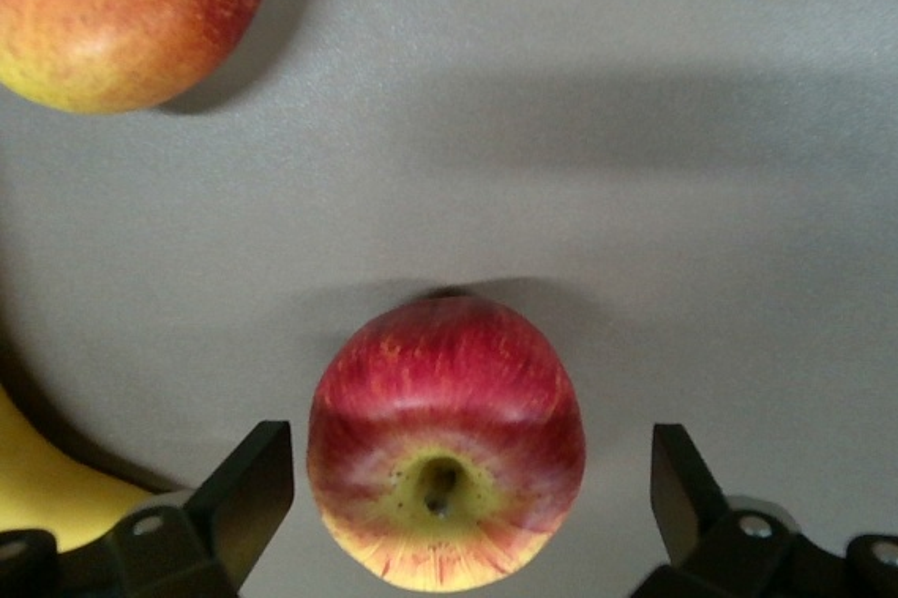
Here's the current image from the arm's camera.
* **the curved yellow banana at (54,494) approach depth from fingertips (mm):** 25
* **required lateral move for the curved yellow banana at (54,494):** left
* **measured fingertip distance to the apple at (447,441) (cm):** 2.5
